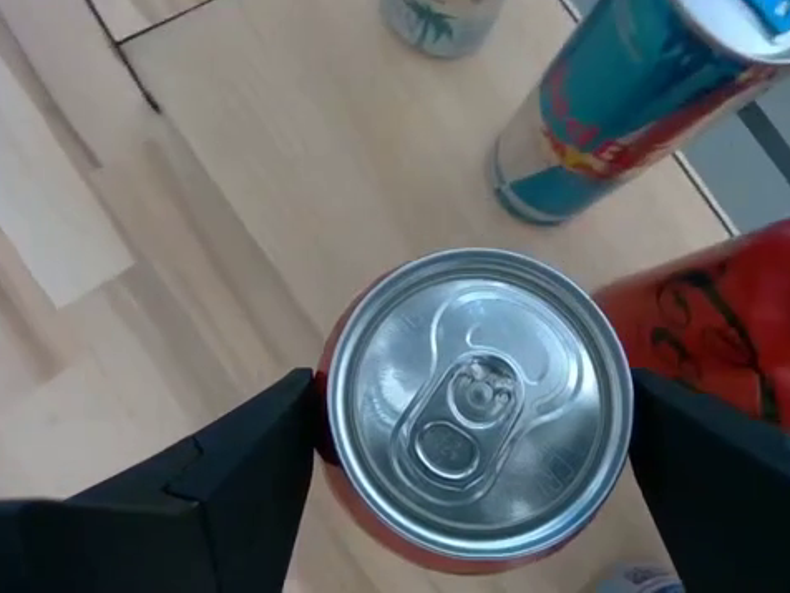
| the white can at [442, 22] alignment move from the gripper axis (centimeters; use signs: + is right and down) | (-0.3, -8.5) |
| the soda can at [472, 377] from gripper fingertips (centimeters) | 1.2 |
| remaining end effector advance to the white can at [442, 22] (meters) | 0.160 |
